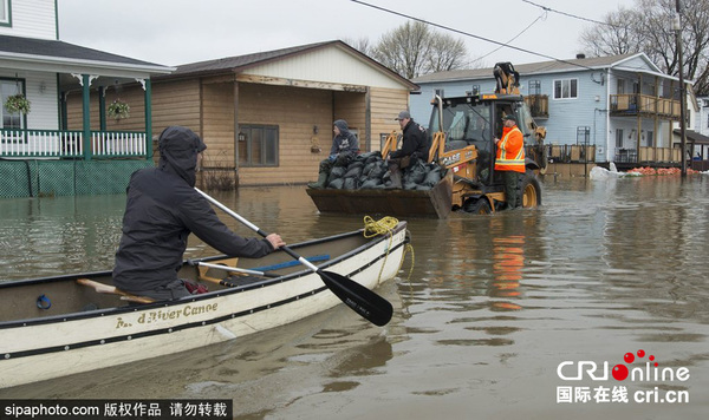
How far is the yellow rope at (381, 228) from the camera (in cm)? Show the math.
Endpoints: (363, 221), (399, 222)
True size ≈ 39.7 cm
Apparent size = √((399 − 363)² + (222 − 221)²) = 36 px
Focal length ≈ 760 px
Depth = focal length × true size / apparent size = 760 × 39.7 / 36 = 838.1 cm
